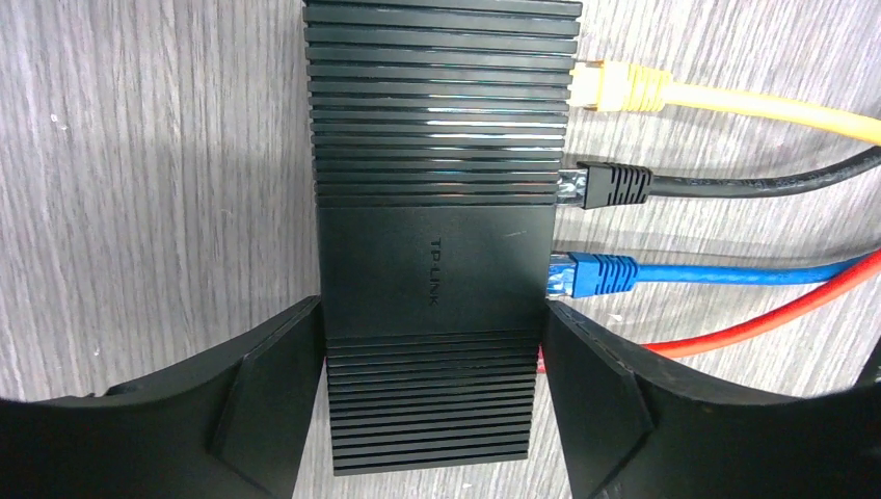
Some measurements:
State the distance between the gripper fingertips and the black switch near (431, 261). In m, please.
0.030
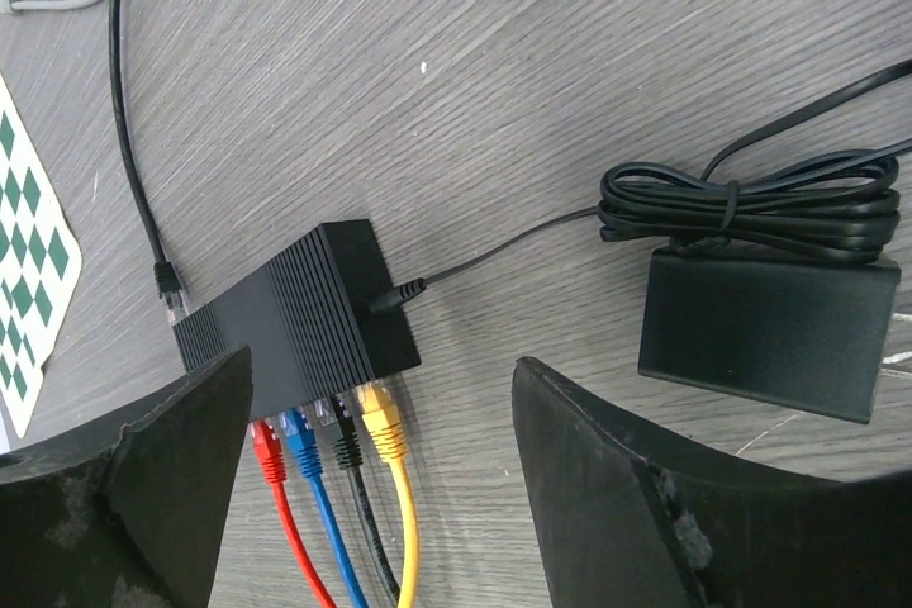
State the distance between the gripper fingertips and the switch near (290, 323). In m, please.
0.097
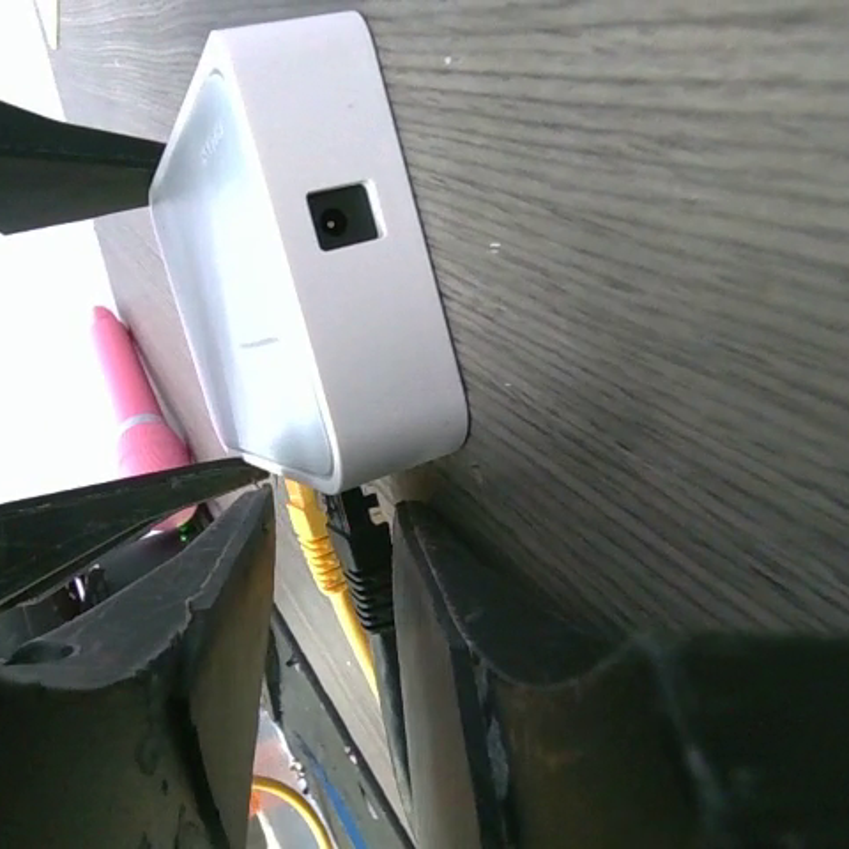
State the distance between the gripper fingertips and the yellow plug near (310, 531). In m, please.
0.027
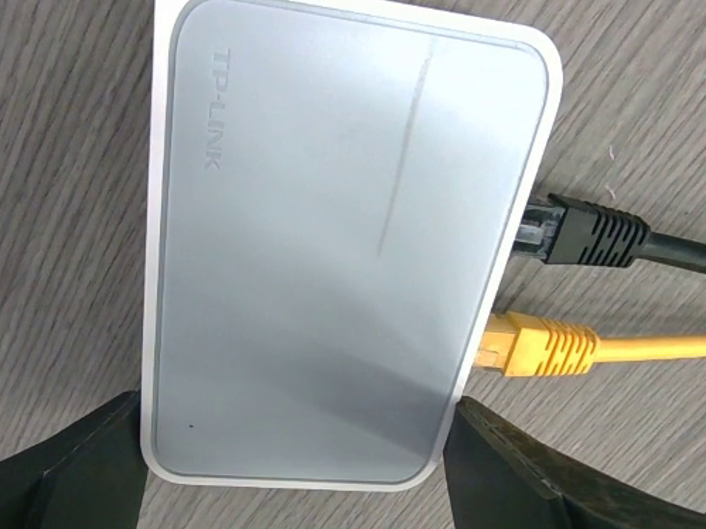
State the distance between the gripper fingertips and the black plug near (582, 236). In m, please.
0.076
